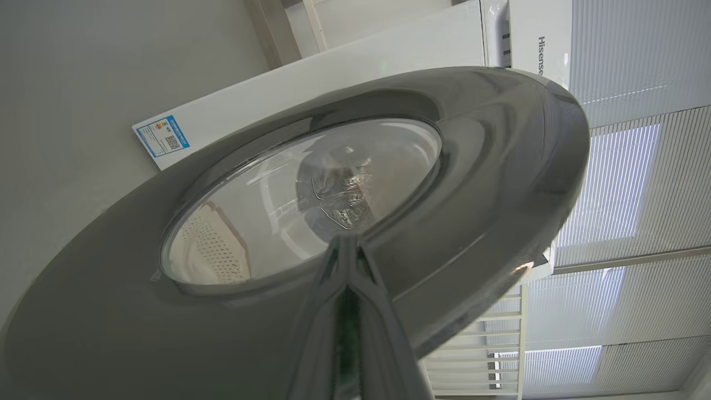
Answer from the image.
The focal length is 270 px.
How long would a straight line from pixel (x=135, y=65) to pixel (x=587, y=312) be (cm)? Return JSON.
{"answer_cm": 234.3}

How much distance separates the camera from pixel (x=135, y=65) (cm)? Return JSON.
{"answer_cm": 56.9}

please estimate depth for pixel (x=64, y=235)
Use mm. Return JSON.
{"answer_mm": 409}

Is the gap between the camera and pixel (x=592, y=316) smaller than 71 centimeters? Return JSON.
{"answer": false}

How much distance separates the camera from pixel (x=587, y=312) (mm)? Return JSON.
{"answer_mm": 1546}

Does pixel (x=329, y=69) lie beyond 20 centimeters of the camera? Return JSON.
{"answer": true}

